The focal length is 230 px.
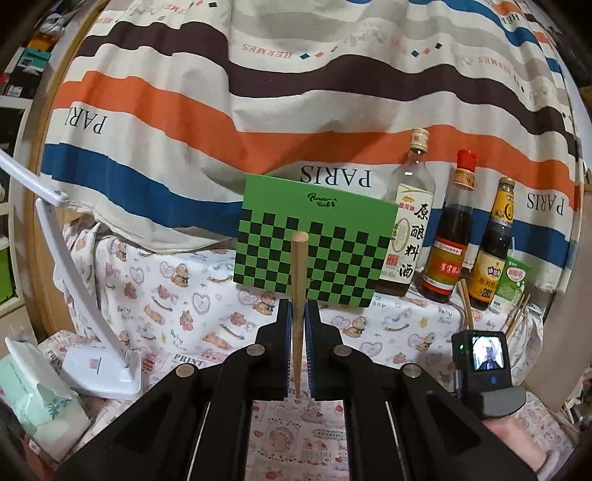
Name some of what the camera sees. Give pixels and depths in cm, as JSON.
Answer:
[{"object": "green checkered box", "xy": [315, 237], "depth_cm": 25.1}]

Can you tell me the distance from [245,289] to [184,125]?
0.240 m

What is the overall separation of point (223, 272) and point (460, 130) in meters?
0.470

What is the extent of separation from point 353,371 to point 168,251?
1.056 feet

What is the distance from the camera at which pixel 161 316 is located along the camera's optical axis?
0.323 metres

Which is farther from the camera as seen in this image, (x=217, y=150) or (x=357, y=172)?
(x=357, y=172)

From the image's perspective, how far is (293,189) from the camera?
0.785 feet

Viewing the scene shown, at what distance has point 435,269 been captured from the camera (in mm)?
316

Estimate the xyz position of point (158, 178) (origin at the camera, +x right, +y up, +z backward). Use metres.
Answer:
(-0.200, 0.100, -0.281)

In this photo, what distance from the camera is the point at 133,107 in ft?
0.730

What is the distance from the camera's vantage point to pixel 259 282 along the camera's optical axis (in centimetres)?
27.1

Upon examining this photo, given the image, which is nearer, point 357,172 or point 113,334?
point 113,334

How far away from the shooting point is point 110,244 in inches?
11.74

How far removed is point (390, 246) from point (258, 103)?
284 millimetres

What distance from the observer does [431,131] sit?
0.944 ft

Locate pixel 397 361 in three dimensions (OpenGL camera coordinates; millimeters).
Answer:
(169, -188, -313)

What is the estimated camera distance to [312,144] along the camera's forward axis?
30.9 centimetres

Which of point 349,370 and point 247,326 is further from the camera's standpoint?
point 247,326
